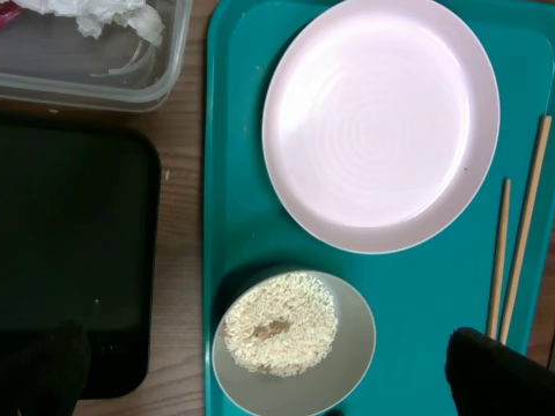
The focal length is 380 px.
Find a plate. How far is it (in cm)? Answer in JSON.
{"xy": [382, 108], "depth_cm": 28.4}
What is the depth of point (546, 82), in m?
0.312
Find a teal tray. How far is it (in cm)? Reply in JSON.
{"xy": [423, 284], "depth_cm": 33.3}
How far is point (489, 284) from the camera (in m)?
0.346
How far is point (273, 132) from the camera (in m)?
0.265
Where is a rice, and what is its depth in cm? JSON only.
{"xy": [280, 329], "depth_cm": 29.4}
